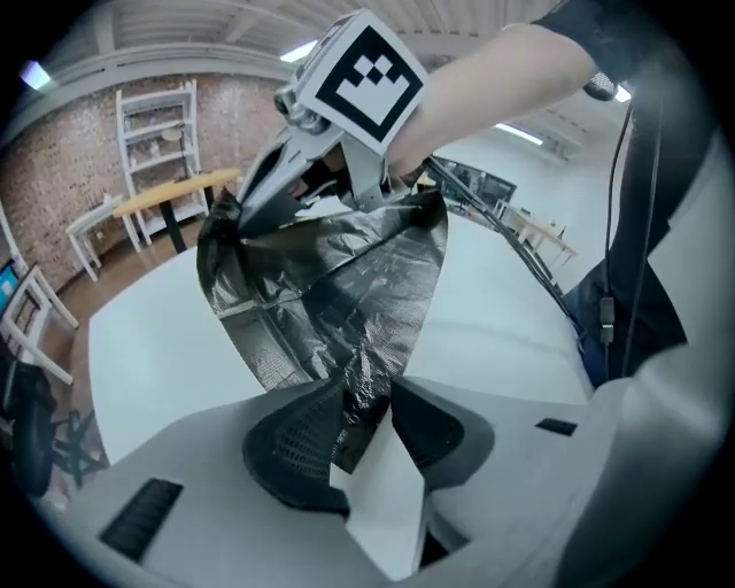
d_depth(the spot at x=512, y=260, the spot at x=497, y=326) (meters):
0.160
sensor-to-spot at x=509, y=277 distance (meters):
0.277
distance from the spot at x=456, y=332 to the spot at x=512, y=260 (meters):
0.334
